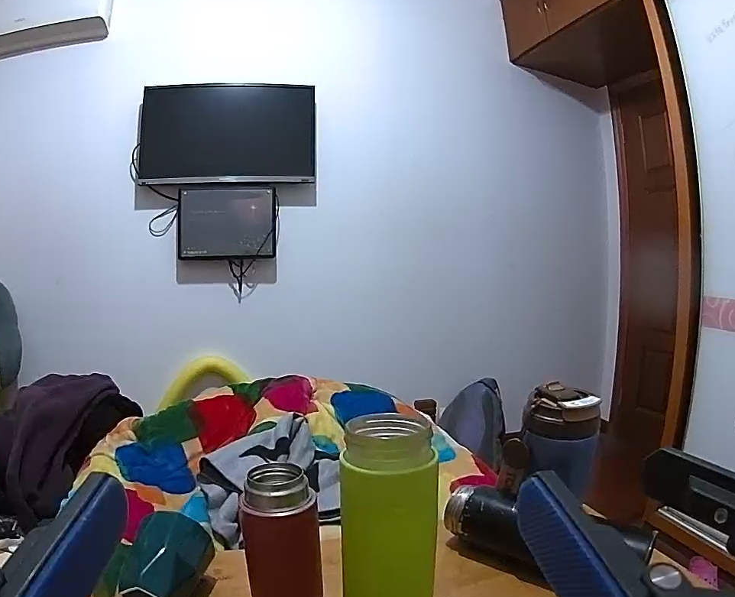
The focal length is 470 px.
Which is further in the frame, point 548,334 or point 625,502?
point 548,334

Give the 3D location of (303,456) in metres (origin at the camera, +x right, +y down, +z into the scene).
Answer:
(-0.118, 0.298, 0.846)

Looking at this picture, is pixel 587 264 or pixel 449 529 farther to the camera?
pixel 587 264

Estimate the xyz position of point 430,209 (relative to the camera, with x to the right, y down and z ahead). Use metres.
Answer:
(0.296, -0.414, 2.158)

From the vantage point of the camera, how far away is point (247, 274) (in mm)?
1937

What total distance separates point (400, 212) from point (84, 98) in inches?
60.46

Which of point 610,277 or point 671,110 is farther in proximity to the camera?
point 610,277

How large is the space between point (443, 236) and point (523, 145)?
714 mm

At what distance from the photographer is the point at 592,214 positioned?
2466mm

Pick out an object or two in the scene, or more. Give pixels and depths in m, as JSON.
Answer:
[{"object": "short flask", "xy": [281, 551], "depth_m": 0.303}, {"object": "tall bottle", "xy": [389, 545], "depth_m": 0.251}]

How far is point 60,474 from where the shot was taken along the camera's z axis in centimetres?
73.9

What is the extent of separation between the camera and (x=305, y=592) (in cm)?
31.4

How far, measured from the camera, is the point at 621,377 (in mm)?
2432

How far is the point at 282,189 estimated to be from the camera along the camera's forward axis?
1.957 metres

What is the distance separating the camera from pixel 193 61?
1.803 meters

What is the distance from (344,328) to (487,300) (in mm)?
737

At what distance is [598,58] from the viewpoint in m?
2.033

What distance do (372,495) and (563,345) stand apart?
8.013 feet
